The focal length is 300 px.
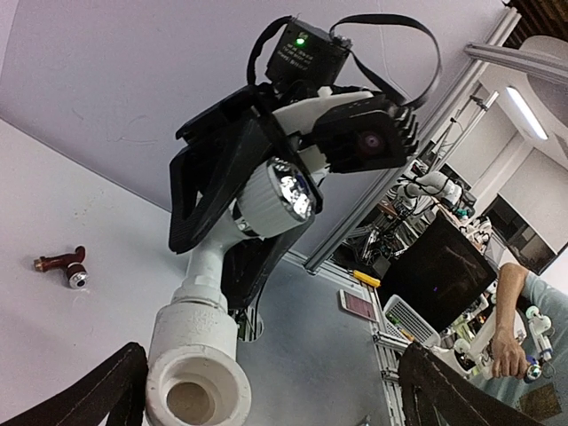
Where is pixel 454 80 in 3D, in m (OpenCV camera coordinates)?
(0.411, -0.294, 0.572)

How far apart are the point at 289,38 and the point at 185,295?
0.198 metres

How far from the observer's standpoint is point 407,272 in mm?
1516

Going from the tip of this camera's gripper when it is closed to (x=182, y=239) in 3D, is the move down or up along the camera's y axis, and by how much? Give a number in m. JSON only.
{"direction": "up", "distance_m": 0.038}

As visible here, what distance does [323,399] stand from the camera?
20.95 inches

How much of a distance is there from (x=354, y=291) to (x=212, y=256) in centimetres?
82.6

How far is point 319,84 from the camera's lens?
22.2 cm

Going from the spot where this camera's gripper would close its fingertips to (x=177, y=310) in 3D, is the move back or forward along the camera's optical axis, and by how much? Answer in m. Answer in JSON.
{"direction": "forward", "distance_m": 0.021}

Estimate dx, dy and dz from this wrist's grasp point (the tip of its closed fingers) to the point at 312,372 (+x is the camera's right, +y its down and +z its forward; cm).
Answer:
(7.7, 30.0, 48.5)

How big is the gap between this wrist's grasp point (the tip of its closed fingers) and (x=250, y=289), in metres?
0.060

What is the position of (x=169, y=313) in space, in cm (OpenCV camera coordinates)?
(-4.4, 4.3, 11.4)

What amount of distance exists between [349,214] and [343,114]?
0.650 m

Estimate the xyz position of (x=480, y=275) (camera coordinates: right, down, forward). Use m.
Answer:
(1.092, 0.363, 1.338)

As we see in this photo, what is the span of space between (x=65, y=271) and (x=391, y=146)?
1.807ft

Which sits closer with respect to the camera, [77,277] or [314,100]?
[314,100]

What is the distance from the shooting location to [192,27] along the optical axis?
534 millimetres

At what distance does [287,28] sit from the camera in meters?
0.211

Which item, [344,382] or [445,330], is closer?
[344,382]

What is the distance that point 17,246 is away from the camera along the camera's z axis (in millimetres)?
408

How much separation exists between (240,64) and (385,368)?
2.665 feet

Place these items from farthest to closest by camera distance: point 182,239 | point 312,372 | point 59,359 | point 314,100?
point 312,372 > point 59,359 > point 314,100 > point 182,239

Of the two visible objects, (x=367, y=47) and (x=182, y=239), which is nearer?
(x=182, y=239)

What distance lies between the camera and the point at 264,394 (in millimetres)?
483

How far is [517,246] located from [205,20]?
5211mm

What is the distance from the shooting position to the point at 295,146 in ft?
0.651

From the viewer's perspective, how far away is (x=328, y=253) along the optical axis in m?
0.821

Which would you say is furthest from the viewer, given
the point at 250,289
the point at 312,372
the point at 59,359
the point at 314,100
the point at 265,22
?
the point at 312,372
